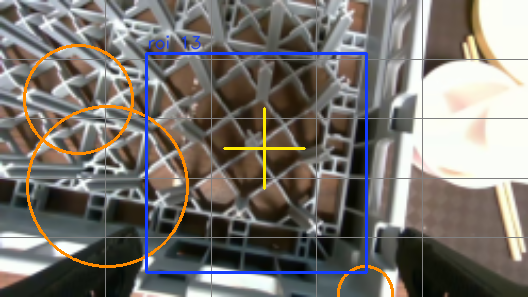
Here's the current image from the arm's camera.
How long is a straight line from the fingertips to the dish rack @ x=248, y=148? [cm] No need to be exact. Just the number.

16

